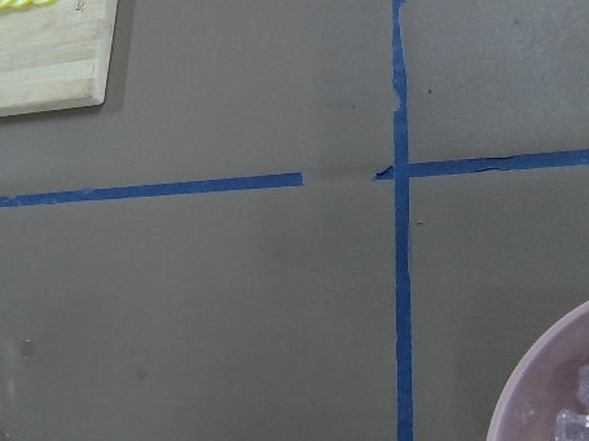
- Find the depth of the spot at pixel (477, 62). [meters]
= 0.42
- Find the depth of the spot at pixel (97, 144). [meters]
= 0.51
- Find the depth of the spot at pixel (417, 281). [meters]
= 0.40
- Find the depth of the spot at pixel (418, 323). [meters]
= 0.39
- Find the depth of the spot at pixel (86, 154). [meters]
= 0.51
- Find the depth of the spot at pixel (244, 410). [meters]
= 0.41
